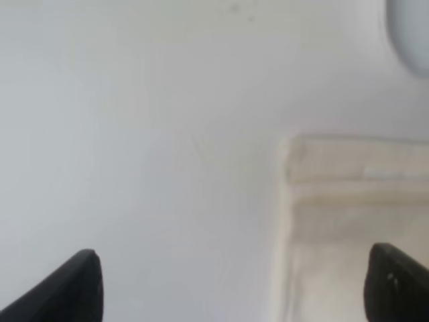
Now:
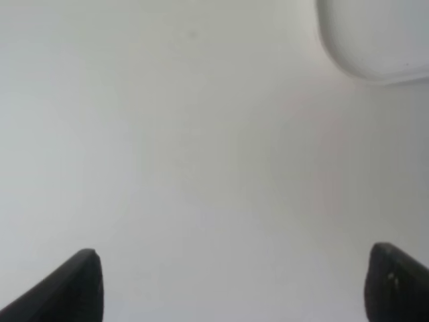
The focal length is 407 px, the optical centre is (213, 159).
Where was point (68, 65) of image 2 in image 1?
[90, 31]
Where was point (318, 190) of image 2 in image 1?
[358, 198]
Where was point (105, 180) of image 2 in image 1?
[120, 164]
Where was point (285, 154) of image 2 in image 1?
[324, 155]
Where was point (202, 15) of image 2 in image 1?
out of view
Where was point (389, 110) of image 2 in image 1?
out of view
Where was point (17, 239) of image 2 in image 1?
[19, 220]
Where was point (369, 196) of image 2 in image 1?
[414, 211]
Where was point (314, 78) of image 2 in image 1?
[368, 72]
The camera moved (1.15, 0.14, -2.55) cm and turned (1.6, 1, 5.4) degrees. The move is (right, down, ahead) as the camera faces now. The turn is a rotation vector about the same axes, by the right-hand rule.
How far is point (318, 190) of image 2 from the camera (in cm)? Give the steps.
Same point in image 1: (358, 198)
Lens distortion: small
Without the rotation = (358, 198) rotated by (-1.6, -1, -5.4) degrees = (354, 196)
Disparity in x = 354 - 318 = 36 px
Pixels from centre = 354 - 213 = 141 px
Depth = (focal length × move right - pixels from centre × move ahead) / disparity = (407 × 1.15 - 141 × (-2.55)) / 36 = (468.05 - (-359.55)) / 36 = 827.6 / 36 = 23.0 cm
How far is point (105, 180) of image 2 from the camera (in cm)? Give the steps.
Same point in image 1: (120, 164)
Lens distortion: small
Without the rotation = (120, 164) rotated by (-1.6, -1, -5.4) degrees = (114, 185)
Disparity in x = 114 - 105 = 9 px, too small to triangulate
Depth ≈ 24.0 cm
